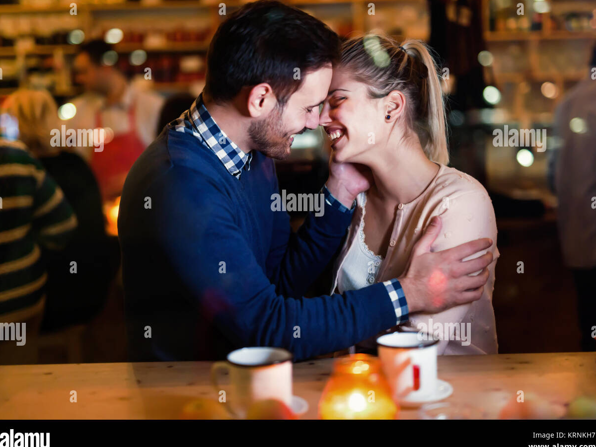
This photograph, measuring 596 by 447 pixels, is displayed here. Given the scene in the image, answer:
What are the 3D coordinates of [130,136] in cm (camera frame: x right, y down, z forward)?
(-93, -48, 324)

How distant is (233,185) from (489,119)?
2.79 metres

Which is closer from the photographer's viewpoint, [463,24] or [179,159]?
[179,159]

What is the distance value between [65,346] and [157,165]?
146 cm

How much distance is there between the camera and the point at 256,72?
116cm

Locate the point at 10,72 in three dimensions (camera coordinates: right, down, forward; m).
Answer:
(-2.06, -1.08, 4.16)

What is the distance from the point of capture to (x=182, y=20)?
13.8 ft

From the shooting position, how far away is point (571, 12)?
366 cm

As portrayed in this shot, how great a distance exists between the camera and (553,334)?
261 centimetres

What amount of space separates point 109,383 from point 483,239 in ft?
2.44

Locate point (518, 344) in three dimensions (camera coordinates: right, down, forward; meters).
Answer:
(0.97, 0.53, 2.55)

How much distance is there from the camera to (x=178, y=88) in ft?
13.9

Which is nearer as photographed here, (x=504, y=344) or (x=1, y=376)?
(x=1, y=376)

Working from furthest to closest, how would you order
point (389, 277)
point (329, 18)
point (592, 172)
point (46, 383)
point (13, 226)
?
point (329, 18) > point (592, 172) > point (13, 226) > point (389, 277) > point (46, 383)

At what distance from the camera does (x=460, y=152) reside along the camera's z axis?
3026 mm

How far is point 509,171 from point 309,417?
145 inches

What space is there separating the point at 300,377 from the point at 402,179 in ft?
1.92

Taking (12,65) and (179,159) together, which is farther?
(12,65)

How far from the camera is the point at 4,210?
1792mm

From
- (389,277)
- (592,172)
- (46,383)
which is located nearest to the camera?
(46,383)

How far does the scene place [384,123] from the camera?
1.34 meters

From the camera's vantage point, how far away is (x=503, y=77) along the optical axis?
391 cm

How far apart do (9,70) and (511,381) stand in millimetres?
4253
